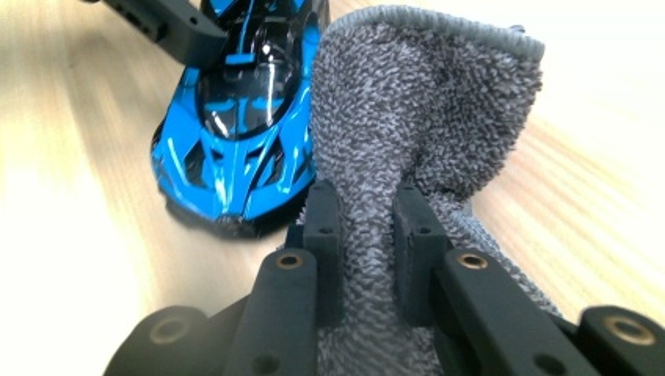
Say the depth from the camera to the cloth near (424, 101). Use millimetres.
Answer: approx. 91 millimetres
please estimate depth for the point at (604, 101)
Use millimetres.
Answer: approx. 152 millimetres
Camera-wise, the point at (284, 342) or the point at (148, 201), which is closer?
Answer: the point at (284, 342)
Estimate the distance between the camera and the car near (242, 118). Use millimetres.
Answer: approx. 131 millimetres
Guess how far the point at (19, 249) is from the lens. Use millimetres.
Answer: approx. 139 millimetres
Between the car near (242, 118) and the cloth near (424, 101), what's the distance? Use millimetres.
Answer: approx. 72 millimetres
